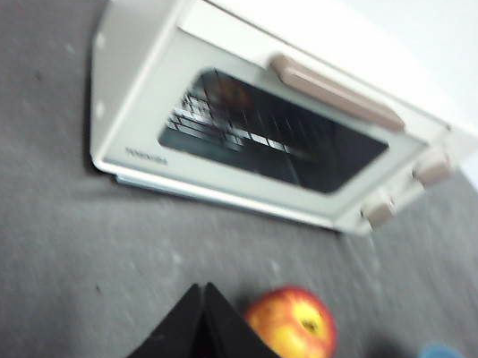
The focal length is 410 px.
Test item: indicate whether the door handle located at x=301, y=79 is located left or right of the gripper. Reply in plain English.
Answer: To reach the door handle located at x=301, y=79, the hand has to go right.
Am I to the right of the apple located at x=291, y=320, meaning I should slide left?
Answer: no
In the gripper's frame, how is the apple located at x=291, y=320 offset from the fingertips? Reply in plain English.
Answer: The TCP reaches the apple located at x=291, y=320 after a tool-frame translation of 2.7 in right, 5.4 in down and 6.5 in forward.
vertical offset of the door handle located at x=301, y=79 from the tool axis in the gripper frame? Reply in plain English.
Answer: The gripper's vertical error to the door handle located at x=301, y=79, expressed in its own frame, is 1.9 in up.
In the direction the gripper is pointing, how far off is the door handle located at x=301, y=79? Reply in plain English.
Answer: Looking down the gripper's axis, the fingertips are behind the door handle located at x=301, y=79 by 7.9 in.
